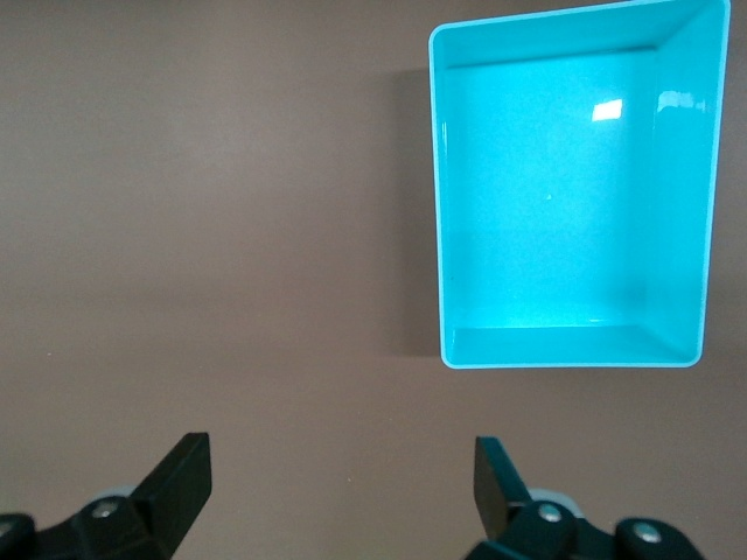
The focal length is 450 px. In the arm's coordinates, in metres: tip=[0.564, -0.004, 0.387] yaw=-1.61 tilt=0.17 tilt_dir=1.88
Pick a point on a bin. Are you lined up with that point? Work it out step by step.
Bin: at (438, 175)
Spot straight below the gripper: (417, 275)
Error right in the image ≈ 0.026 m
Error up in the image ≈ 0.110 m
Image right, in the arm's axes = (cos(yaw), sin(yaw)) = (cos(-1.61), sin(-1.61)) = (-0.039, -0.999)
Image up, in the arm's axes = (-sin(yaw), cos(yaw)) = (0.999, -0.039)
Move = error right × image right + error up × image up = 0.026 × (-0.039, -0.999) + 0.110 × (0.999, -0.039) = (0.109, -0.030) m
Goal = tip + move = (0.564, -0.004) + (0.109, -0.030) = (0.673, -0.034) m
Distance to move = √(0.109² + (-0.030)²) = 0.113 m
Lined up (within 0.02 m)? 0.113 ≥ 0.02, so no
